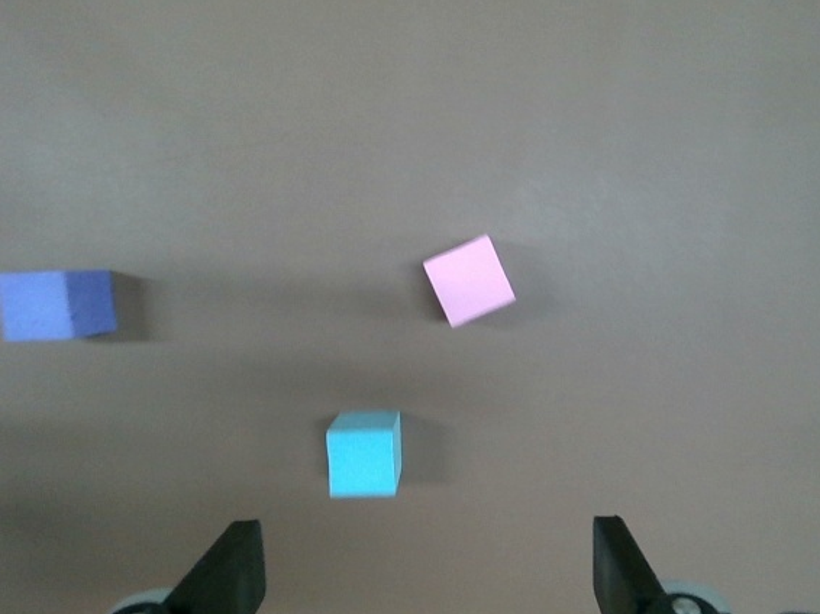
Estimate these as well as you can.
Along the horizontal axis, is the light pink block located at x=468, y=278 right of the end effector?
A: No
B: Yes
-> B
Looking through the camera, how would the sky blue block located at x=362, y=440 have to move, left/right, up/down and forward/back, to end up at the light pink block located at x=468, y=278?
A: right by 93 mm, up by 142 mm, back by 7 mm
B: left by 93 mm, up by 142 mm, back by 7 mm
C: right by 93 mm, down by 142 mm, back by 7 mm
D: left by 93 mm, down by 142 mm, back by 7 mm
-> A
